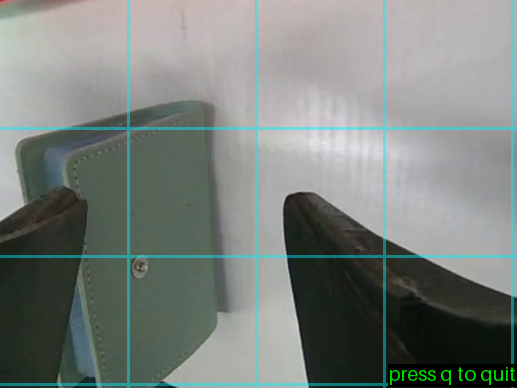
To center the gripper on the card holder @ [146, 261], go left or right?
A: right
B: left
B
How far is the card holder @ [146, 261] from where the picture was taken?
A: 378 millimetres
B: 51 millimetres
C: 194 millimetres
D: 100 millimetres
C
